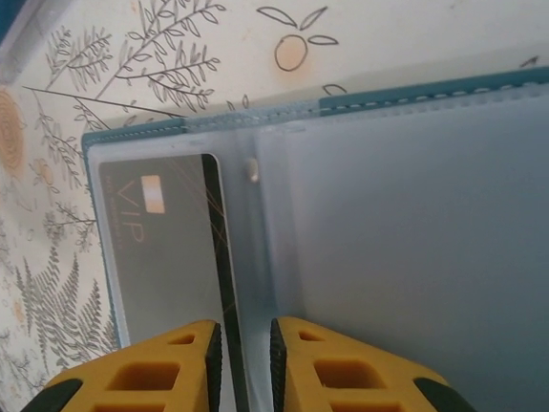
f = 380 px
Relative to the end effector, the black VIP card falls on the left.
Along where the gripper points, the separation between its tips and the black VIP card is 4 cm.
In the wrist camera image, pointing straight at the black VIP card requires the gripper to move up.
